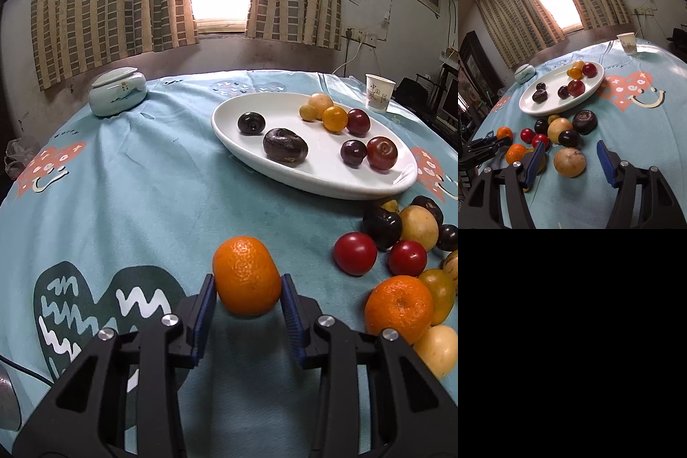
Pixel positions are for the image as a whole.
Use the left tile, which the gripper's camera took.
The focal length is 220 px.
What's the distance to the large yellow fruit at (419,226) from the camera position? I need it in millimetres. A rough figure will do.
Approximately 129 millimeters.
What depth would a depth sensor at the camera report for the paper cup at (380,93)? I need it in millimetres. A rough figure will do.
Approximately 316 millimeters.
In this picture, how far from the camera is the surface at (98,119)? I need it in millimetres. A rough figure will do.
Approximately 365 millimeters.
